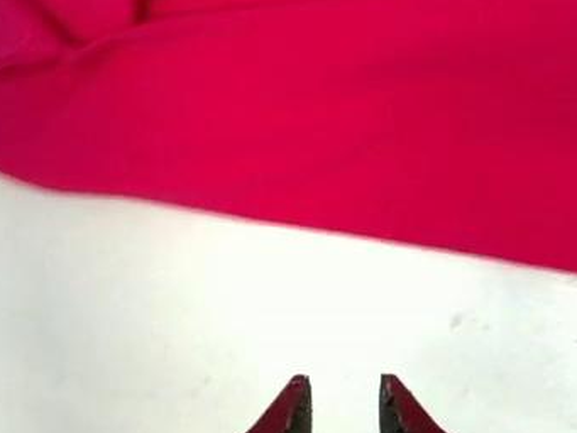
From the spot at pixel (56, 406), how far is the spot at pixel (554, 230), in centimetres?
About 37.9 cm apart.
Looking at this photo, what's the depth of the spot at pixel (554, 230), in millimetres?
Its depth is about 287 mm.
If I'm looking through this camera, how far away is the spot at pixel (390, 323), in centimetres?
It's 34.1 cm away.
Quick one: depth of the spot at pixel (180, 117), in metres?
The depth is 0.377 m.
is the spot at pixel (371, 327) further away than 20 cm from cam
Yep
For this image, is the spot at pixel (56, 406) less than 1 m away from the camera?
Yep
